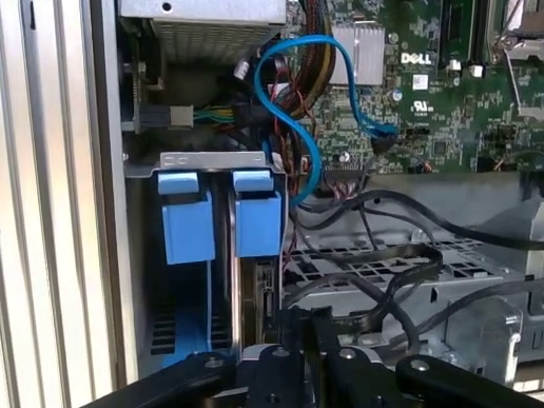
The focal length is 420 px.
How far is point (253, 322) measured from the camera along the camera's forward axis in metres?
0.199

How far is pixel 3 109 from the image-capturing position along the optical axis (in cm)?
28.5

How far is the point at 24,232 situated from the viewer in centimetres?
30.3

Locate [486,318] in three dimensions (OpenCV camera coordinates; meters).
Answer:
(0.127, 0.068, 0.248)

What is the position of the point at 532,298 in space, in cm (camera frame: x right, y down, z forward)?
(18.8, 6.8, 30.0)

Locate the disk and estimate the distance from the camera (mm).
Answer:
(255,219), 183 mm

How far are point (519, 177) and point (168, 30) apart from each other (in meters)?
0.351

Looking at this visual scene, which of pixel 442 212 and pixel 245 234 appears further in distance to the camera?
pixel 442 212

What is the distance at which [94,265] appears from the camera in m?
0.318

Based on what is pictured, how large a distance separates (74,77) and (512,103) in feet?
1.163

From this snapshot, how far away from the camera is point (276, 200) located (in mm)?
184

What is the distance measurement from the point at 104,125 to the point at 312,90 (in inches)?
5.57

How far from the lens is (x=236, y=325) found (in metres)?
0.199

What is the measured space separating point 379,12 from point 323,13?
100mm

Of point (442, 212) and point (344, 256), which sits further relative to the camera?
point (442, 212)

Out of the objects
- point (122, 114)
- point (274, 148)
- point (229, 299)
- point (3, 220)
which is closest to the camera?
point (122, 114)

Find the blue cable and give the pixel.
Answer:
(309,142)

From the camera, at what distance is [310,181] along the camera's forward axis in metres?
0.228

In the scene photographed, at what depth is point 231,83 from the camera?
27.0 centimetres
